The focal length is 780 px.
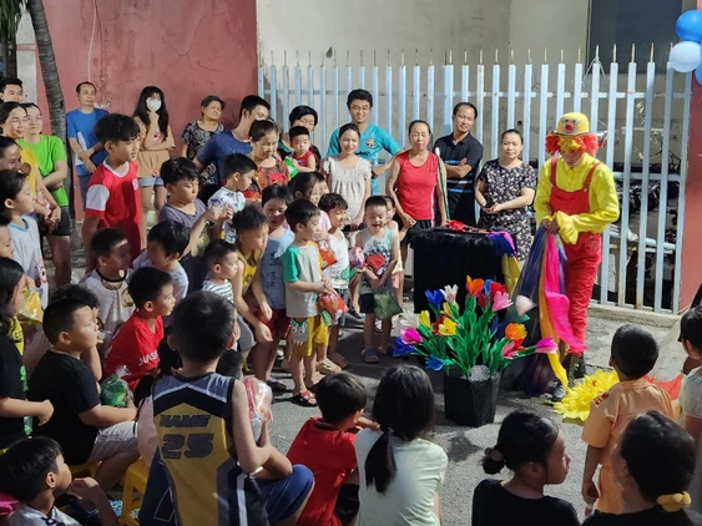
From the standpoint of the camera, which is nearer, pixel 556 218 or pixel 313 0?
pixel 556 218

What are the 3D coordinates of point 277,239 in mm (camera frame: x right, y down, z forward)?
(-420, -138, 4529)

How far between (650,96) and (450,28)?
18.5 ft

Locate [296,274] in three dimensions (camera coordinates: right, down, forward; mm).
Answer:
(-304, 60, 4427)

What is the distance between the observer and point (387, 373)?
237 centimetres

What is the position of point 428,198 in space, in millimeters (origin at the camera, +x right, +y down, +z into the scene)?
(574, -478, 5745)

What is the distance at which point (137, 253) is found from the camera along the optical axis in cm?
534

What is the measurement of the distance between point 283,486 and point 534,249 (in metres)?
2.57

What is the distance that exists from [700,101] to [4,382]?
5.11m

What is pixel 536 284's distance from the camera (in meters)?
4.75

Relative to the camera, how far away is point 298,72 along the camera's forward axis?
756cm

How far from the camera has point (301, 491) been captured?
2.77 m

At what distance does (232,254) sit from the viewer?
402 cm

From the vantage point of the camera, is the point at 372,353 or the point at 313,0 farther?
the point at 313,0

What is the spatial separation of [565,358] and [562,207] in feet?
3.09

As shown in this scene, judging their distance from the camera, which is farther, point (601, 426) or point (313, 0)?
point (313, 0)

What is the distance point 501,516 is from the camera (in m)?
2.07

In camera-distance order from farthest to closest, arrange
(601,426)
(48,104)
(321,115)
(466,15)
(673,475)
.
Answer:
(466,15) > (48,104) > (321,115) > (601,426) > (673,475)

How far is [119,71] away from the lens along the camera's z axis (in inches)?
349

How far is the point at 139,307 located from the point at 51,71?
6.16m

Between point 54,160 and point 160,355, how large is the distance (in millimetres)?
3066

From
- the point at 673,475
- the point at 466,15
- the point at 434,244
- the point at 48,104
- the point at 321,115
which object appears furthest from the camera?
the point at 466,15

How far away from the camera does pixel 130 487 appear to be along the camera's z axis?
3.03m
